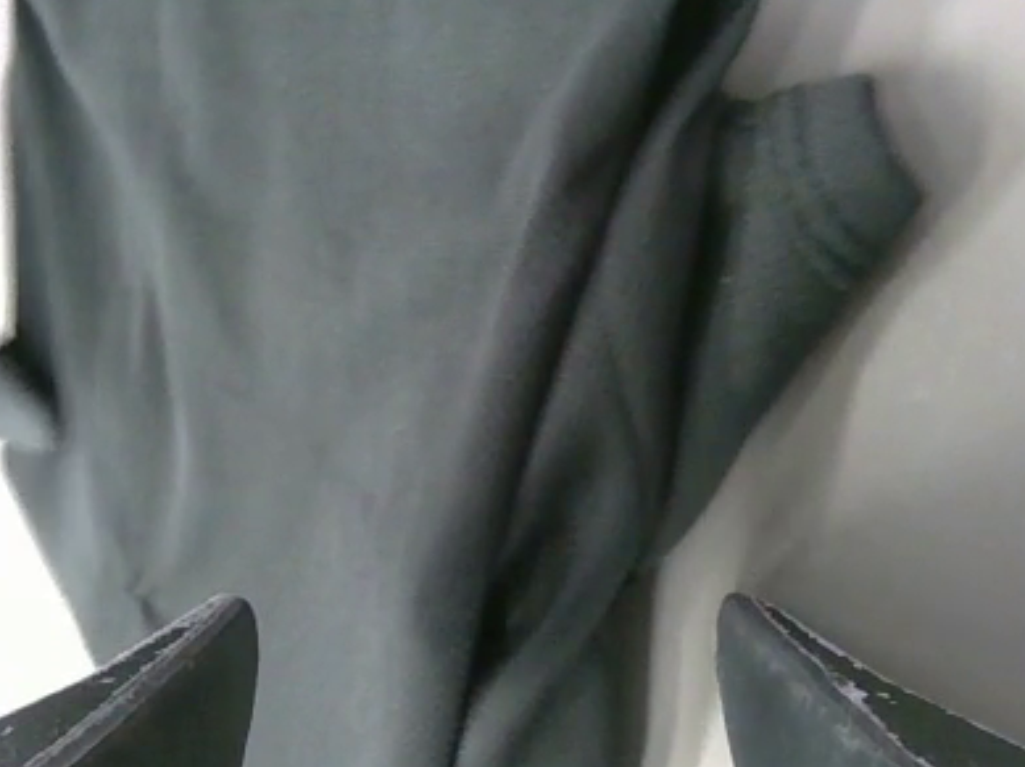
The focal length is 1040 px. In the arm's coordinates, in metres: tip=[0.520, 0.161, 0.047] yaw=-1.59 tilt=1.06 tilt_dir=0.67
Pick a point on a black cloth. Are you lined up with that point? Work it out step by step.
Black cloth: at (422, 285)
Where the gripper would land, going straight down: (511, 615)
Offset right in the image: about -0.021 m
Offset up in the image: about 0.049 m
Image right, in the arm's axes = (cos(yaw), sin(yaw)) = (cos(-1.59), sin(-1.59)) = (-0.019, -1.000)
Image up, in the arm's axes = (-sin(yaw), cos(yaw)) = (1.000, -0.019)
Move = offset right * image right + offset up * image up = -0.021 * (-0.019, -1.000) + 0.049 * (1.000, -0.019) = (0.049, 0.020) m
Goal = tip + move = (0.520, 0.161) + (0.049, 0.020) = (0.569, 0.181) m
Length of the move = sqrt(0.049^2 + 0.020^2) = 0.053 m
Lined up (within 0.02 m)? 0.053 >= 0.02, so no
